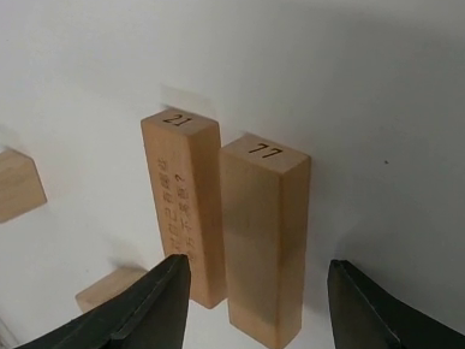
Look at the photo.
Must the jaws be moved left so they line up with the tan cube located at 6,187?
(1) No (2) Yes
2
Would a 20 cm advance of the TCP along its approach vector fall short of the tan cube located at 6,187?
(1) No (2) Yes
1
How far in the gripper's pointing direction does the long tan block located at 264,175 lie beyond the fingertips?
0.4 in.
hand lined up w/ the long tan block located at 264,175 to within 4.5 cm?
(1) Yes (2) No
1
